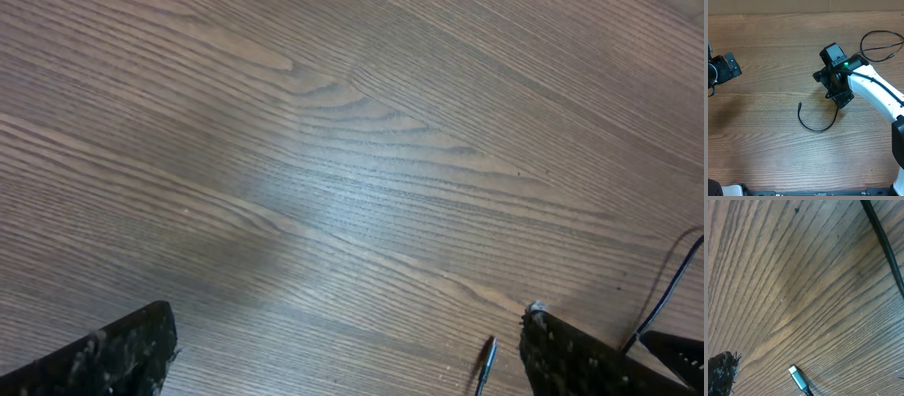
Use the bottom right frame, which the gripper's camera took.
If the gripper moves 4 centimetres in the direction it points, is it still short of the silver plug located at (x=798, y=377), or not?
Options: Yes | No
Yes
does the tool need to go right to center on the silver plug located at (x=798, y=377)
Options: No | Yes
No
